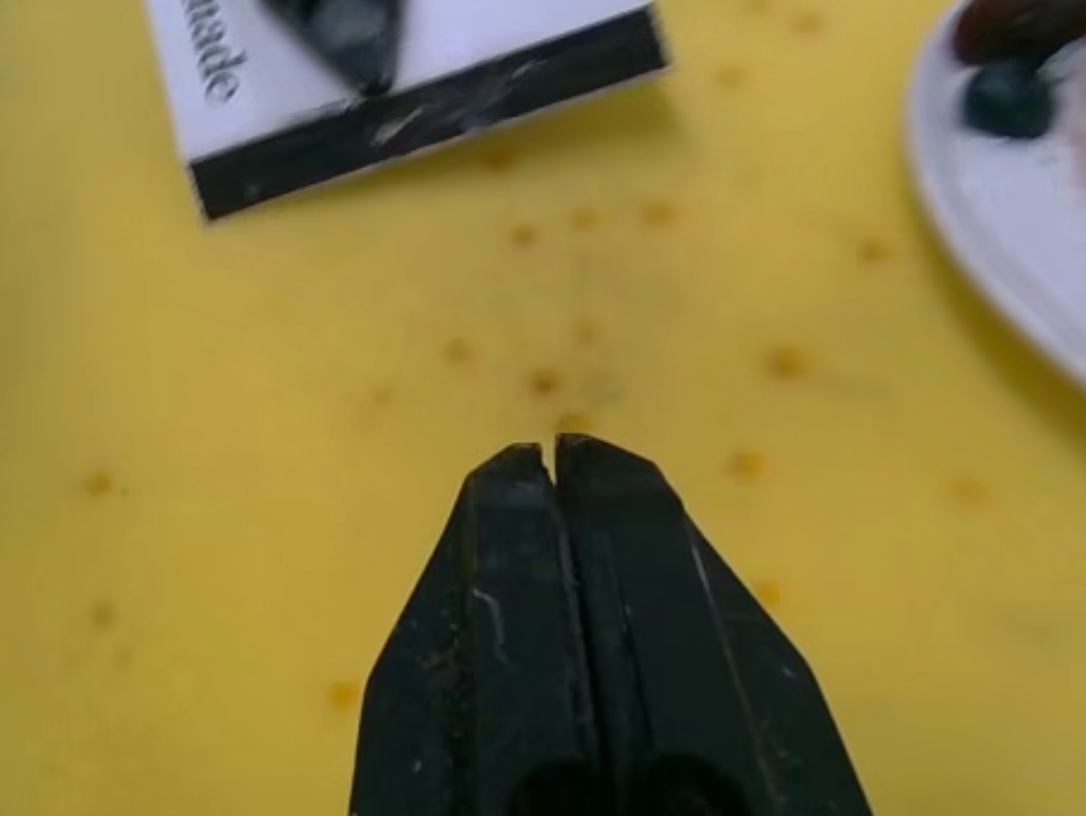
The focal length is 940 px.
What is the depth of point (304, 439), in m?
0.135
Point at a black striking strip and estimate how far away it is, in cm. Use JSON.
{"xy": [426, 113], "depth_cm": 15.6}
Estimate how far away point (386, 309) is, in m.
0.145
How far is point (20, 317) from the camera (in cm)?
15.0
